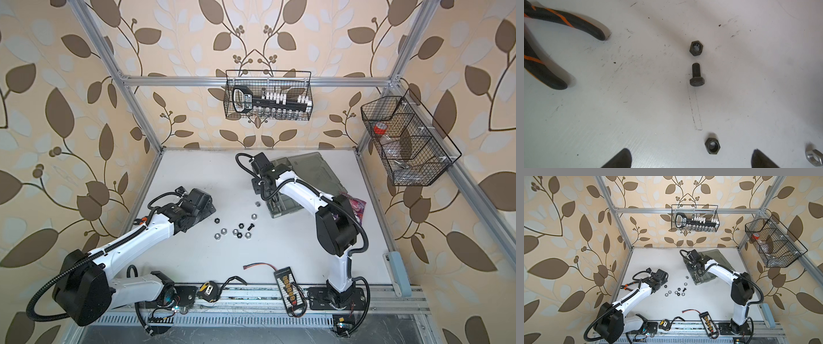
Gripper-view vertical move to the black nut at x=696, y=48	up
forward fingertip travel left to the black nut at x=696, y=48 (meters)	0.156
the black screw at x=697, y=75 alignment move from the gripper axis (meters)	0.011 to the right, then 0.016 up
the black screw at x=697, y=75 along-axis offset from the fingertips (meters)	0.123
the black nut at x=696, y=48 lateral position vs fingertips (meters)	0.011 to the right
